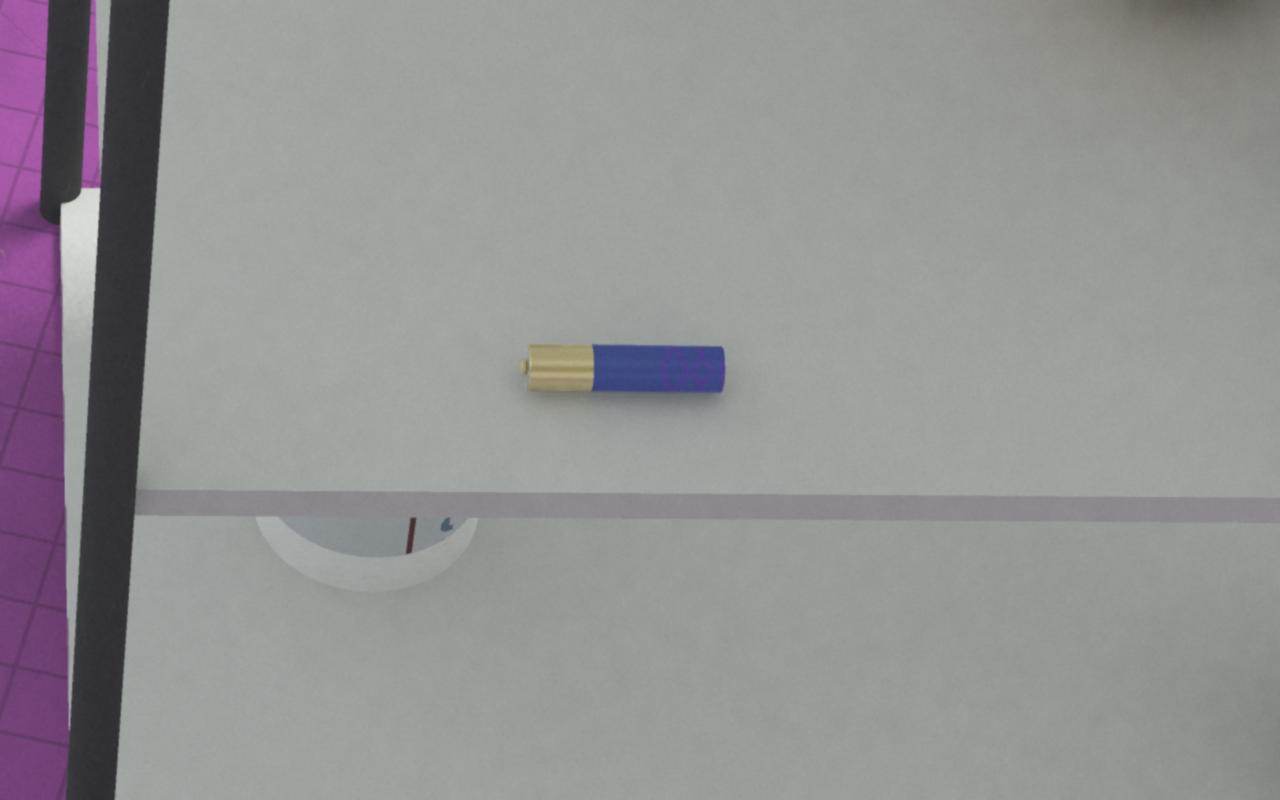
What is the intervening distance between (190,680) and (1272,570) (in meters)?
0.297

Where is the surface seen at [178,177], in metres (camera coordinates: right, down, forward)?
(-0.105, -0.051, 1.226)

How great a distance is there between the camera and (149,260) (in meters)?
1.105

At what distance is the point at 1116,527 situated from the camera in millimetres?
1471

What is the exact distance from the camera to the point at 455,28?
1.265m

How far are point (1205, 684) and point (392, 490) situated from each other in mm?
339

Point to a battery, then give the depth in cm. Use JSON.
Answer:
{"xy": [624, 368], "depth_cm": 119.3}

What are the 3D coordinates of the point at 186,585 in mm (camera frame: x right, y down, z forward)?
(-119, 49, 1422)

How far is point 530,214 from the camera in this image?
4.039 ft

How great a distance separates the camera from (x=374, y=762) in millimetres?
1393

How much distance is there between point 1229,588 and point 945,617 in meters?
0.080

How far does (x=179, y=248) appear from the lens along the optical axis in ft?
3.979

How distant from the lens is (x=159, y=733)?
1.391 m

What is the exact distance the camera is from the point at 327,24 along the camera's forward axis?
1.261 m

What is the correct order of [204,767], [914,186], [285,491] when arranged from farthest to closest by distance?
[204,767]
[914,186]
[285,491]

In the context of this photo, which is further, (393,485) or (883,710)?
(883,710)

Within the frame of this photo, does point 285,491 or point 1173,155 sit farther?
point 1173,155

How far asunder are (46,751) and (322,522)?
0.305ft
